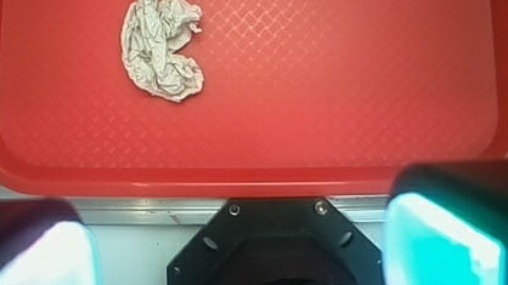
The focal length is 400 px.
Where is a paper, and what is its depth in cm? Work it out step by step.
Position in the image: (163, 41)
Opposite edges: (120, 41), (190, 40)
Apparent size = √((190 - 120)² + (41 - 40)²) = 70 px
Physical size ≈ 5.1 cm
Distance = focal length · physical size / apparent size = 400 · 5.1 / 70 = 29.1 cm
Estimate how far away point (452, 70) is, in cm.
30.2
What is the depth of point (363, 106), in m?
0.298
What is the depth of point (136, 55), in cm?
29.6
